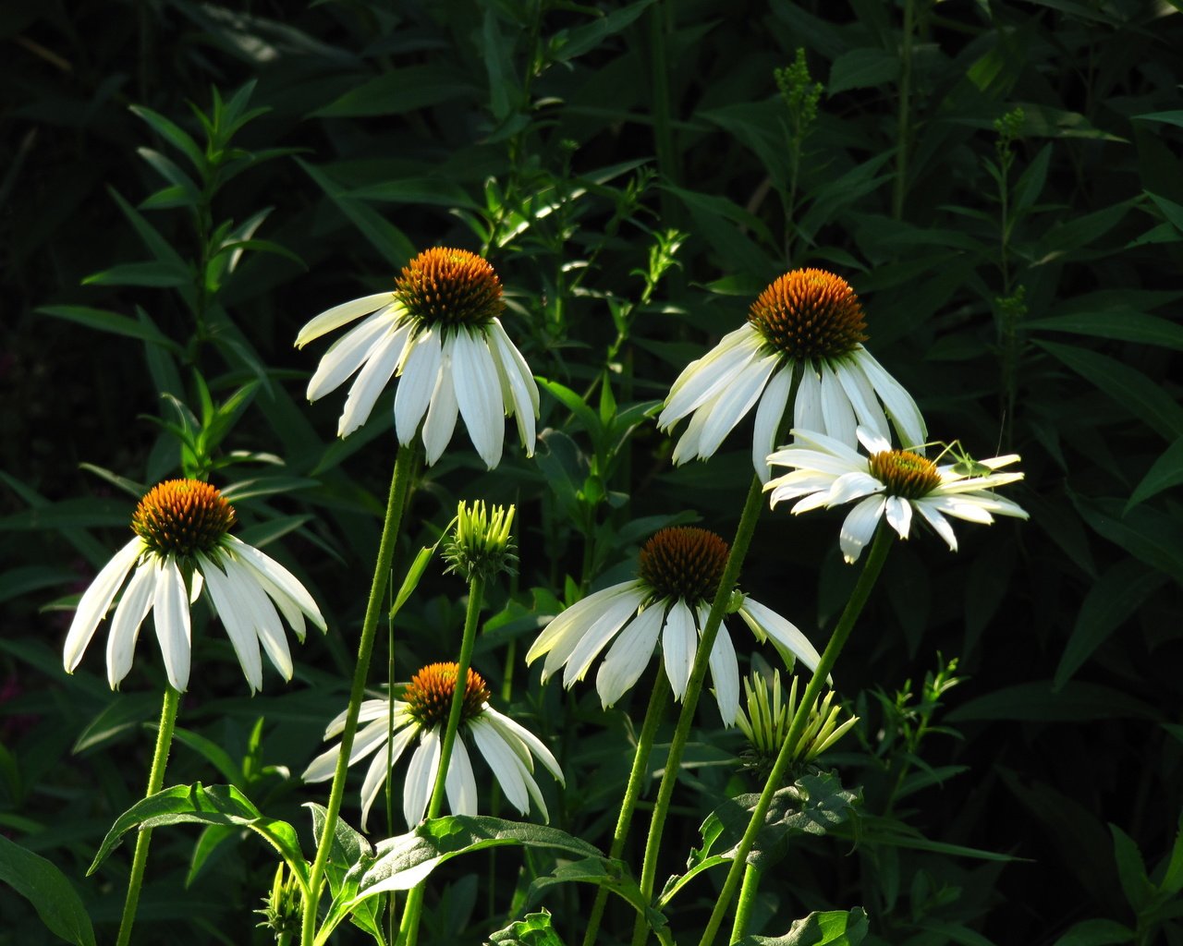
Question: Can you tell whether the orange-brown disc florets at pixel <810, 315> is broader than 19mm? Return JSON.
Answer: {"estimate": true}

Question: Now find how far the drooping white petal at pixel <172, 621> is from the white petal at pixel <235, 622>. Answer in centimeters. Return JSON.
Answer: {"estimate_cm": 1.8}

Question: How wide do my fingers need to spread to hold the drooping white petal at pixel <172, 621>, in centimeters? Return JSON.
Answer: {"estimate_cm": 1.0}

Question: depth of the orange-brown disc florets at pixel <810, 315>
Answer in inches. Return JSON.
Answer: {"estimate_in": 24.5}

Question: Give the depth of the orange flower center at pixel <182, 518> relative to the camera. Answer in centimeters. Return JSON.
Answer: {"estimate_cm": 65.4}

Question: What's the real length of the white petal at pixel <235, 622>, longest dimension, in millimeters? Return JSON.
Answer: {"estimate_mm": 43}

